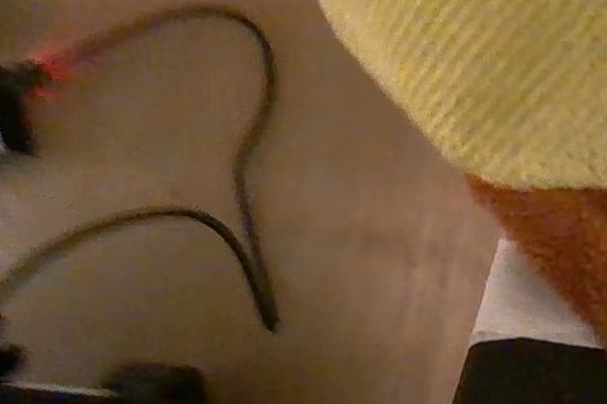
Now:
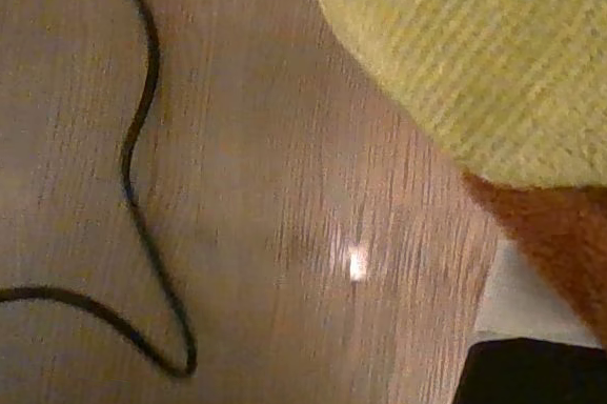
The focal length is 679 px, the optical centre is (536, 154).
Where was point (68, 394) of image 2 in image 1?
[171, 354]
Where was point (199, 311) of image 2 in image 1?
[284, 290]
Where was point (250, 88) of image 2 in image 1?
[342, 114]
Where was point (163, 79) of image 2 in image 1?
[276, 104]
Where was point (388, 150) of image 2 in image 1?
[447, 166]
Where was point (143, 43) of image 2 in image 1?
[262, 76]
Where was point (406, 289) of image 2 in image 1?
[454, 282]
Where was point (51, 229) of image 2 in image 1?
[175, 217]
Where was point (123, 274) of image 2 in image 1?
[227, 256]
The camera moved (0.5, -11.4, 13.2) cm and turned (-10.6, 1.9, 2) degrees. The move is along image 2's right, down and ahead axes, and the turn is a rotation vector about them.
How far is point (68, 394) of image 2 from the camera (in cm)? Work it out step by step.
In image 1: (171, 354)
Lens distortion: small
Without the rotation = (171, 354) rotated by (10.6, -1.9, -2) degrees = (161, 238)
Disparity in y = 238 - 394 = -156 px
Pixels from centre = 238 - 154 = 84 px
Depth = (focal length * move down - pixels from centre * move ahead) / disparity = (679 * (-11.4) - 84 * 13.2) / (-156) = (-7740.6 - 1108.8) / (-156) = -8849.4 / (-156) = 56.7 cm
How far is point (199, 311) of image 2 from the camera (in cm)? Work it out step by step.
In image 1: (284, 290)
Lens distortion: small
Without the rotation = (284, 290) rotated by (10.6, -1.9, -2) degrees = (266, 172)
Disparity in y = 172 - 311 = -139 px
Pixels from centre = 172 - 154 = 18 px
Depth = (focal length * move down - pixels from centre * move ahead) / disparity = (679 * (-11.4) - 18 * 13.2) / (-139) = (-7740.6 - 237.6) / (-139) = -7978.2 / (-139) = 57.4 cm
